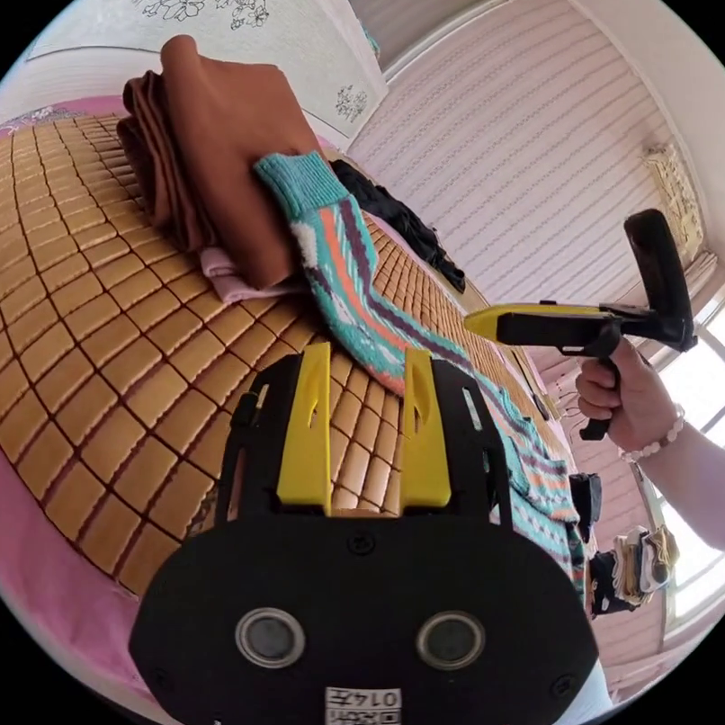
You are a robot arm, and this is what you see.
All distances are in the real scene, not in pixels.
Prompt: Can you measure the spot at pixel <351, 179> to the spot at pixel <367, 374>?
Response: 76.7 cm

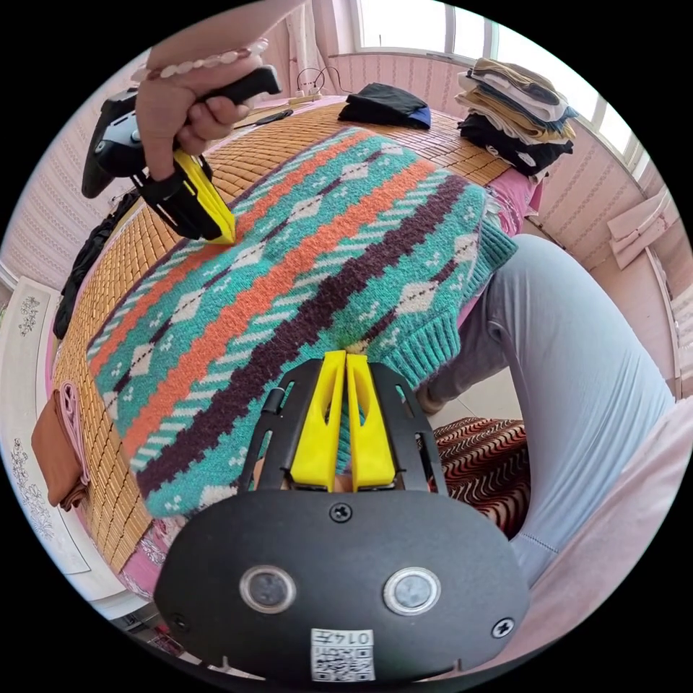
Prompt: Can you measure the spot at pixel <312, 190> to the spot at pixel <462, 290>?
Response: 20.2 cm

